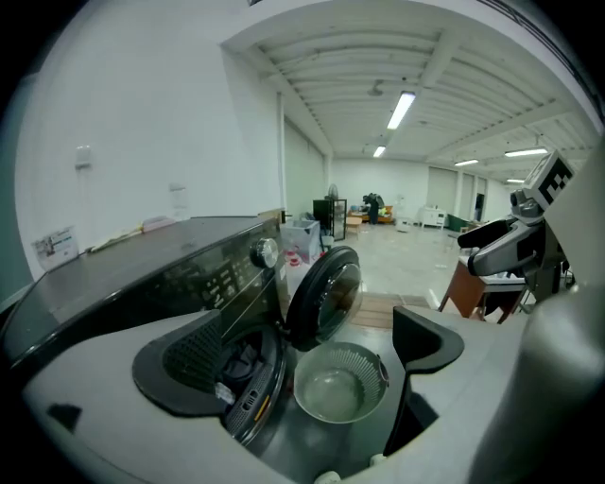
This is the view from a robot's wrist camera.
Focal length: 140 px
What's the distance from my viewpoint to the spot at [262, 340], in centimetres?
44.6
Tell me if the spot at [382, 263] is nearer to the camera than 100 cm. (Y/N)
N.
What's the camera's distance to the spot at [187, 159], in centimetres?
70.5
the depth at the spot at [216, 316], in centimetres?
8.3
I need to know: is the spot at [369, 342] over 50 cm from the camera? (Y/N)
Y.
